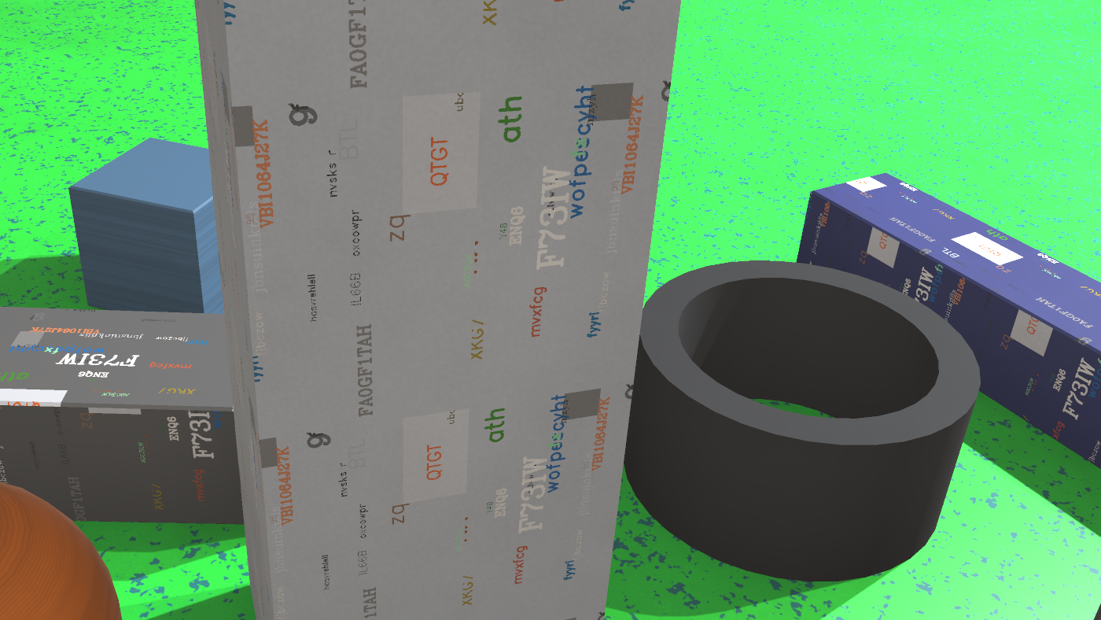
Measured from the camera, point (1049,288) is 40cm away.
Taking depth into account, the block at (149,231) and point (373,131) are 24cm apart.
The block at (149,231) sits 39cm from the camera.
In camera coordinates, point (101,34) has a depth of 67cm.
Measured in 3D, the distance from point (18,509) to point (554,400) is 11cm.
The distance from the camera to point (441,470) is 21cm.
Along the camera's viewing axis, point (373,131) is 17cm out.
